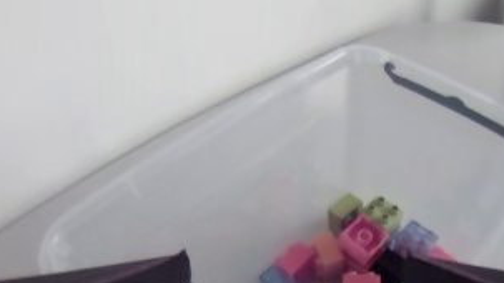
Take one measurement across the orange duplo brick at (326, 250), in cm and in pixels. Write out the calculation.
Actual span: about 3.9 cm
Opposite edges: (322, 234), (333, 276)
Span in pixels = sqrt((333 - 322)^2 + (276 - 234)^2) = 43 px
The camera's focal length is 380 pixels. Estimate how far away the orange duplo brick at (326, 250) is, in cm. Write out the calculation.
Distance from the camera = focal length * actual span / span in pixels = 380 * 3.9 / 43 = 34.5 cm
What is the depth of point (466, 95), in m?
0.255
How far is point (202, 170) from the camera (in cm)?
22.9
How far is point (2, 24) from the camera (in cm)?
29.2
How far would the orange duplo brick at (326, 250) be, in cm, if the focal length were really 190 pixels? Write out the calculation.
Distance from the camera = focal length * actual span / span in pixels = 190 * 3.9 / 43 = 17.2 cm
